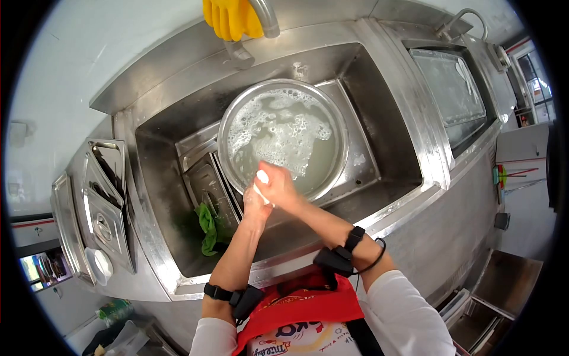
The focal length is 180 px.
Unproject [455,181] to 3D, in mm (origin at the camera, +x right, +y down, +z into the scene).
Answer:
(624, 49, 438)

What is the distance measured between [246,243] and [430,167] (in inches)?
22.74

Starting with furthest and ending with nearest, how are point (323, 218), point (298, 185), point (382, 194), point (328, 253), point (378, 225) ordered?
1. point (382, 194)
2. point (298, 185)
3. point (378, 225)
4. point (323, 218)
5. point (328, 253)

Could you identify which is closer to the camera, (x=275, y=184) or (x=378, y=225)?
(x=275, y=184)

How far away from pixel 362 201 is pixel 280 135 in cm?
43.1

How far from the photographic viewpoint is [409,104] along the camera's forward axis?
451 mm

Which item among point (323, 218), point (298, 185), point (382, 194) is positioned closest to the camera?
point (323, 218)

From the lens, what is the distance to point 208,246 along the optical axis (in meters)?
0.630

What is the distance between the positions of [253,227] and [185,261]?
351 mm

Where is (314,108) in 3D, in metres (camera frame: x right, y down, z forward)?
(0.108, -0.208, 0.609)

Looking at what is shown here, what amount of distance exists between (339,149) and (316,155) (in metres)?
0.081

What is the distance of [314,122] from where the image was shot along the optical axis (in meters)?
0.605

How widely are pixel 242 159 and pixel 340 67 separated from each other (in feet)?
1.783

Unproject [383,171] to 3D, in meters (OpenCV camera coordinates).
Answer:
(0.429, 0.015, 0.701)

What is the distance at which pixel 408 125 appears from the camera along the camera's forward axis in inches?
17.88

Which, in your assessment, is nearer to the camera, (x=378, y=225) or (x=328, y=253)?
(x=328, y=253)

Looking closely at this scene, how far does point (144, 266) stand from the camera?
0.409 metres

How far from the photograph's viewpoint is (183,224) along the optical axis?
0.577 m

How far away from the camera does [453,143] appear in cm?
55.5

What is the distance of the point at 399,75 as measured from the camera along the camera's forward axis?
17.92 inches

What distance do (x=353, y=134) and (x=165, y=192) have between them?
2.577ft

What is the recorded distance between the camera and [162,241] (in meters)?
0.433

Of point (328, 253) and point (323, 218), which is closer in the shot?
point (328, 253)
